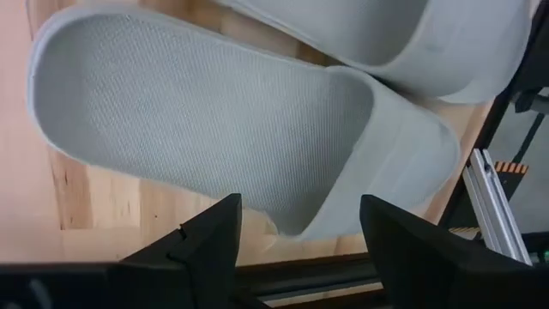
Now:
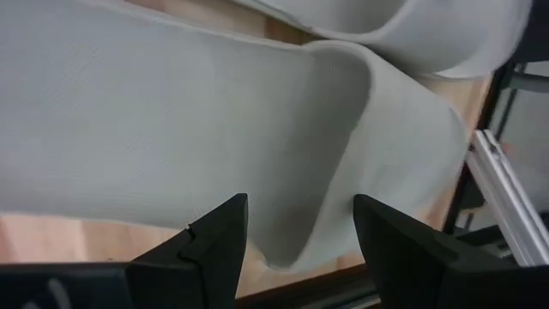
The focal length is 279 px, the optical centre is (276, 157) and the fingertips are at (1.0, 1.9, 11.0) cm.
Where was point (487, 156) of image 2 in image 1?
[481, 173]
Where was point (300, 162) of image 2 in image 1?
[314, 158]
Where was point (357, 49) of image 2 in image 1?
[365, 78]
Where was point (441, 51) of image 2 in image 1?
[438, 82]
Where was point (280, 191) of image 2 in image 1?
[295, 179]
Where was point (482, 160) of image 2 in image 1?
[476, 176]
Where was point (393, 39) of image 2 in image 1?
[395, 72]
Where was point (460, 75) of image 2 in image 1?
[458, 100]
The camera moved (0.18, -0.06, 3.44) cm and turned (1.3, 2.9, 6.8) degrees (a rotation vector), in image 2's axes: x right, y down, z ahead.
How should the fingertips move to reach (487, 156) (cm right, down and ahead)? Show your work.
Same point in image 1: (481, 173)
Lens distortion: small
With the camera's turn undone = (481, 173) rotated by (-1.3, -2.9, -6.8) degrees = (461, 156)
Disparity in x = 461 - 487 = -26 px
Pixels from centre = 461 - 276 = 185 px
Depth = (focal length * move right - pixels from centre * move ahead) / disparity = (279 * 0.18 - 185 * 3.44) / (-26) = (50.22 - 636.4) / (-26) = -586.18 / (-26) = 22.5 cm
Right of the camera: about 17.3 cm
Down from the camera: about 0.0 cm
Offset = (right, down, depth) - fingertips = (17.3, 0.0, 22.5) - (1.0, 1.9, 11.0) = (16.3, -1.9, 11.5) cm
Between the fingers? no
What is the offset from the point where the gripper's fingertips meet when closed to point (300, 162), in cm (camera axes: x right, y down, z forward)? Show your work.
Same point in image 1: (314, 158)
Lens distortion: small
With the camera's turn undone = (314, 158) rotated by (-1.3, -2.9, -6.8) degrees = (300, 161)
Disparity in y = 161 - 162 = -1 px, too small to triangulate
Estimated depth: about 14.7 cm
Right of the camera = (x - centre x) * depth / focal length = (300 - 276) * 14.7 / 279 = 1.3 cm
Down from the camera = (y - centre y) * depth / focal length = (162 - 157) * 14.7 / 279 = 0.3 cm
Offset = (right, down, depth) - fingertips = (1.3, 0.3, 14.7) - (1.0, 1.9, 11.0) = (0.3, -1.6, 3.7) cm
Between the fingers? no
